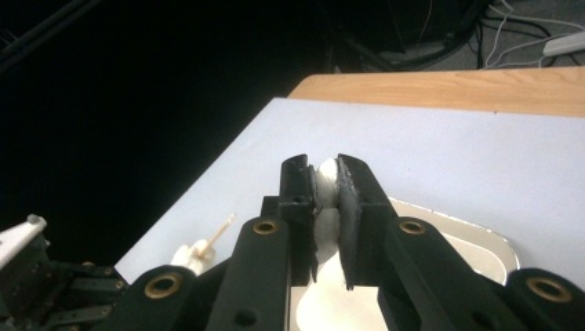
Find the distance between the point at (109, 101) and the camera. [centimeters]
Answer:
Looks like 88.0 cm.
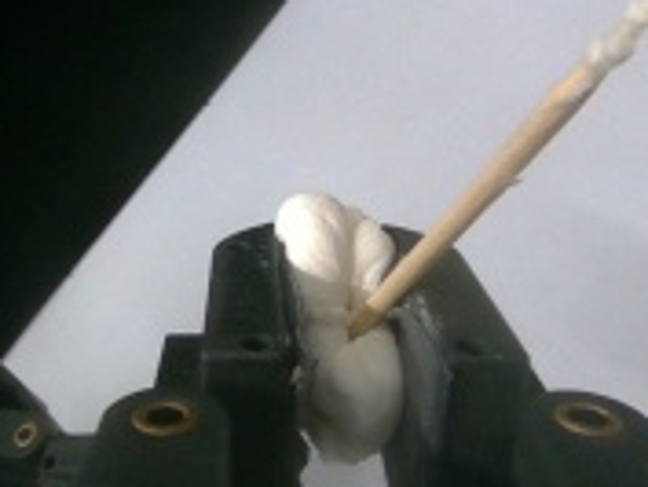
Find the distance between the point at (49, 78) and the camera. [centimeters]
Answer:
Looks like 85.6 cm.
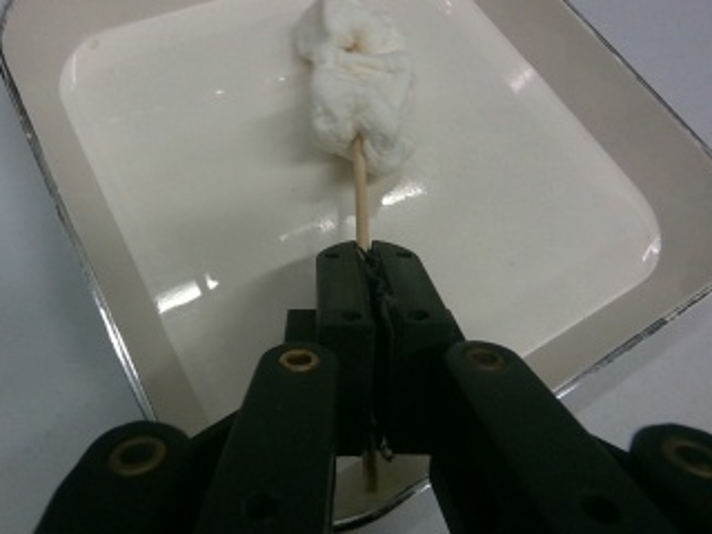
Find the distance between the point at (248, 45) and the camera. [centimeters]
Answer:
Looks like 14.2 cm.
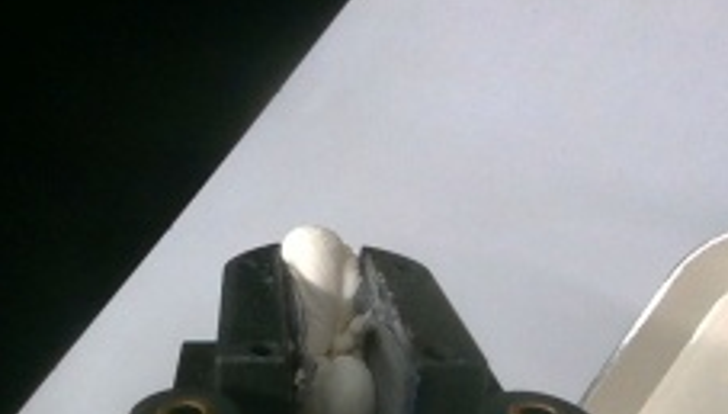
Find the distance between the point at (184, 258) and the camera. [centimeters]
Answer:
Looks like 44.4 cm.
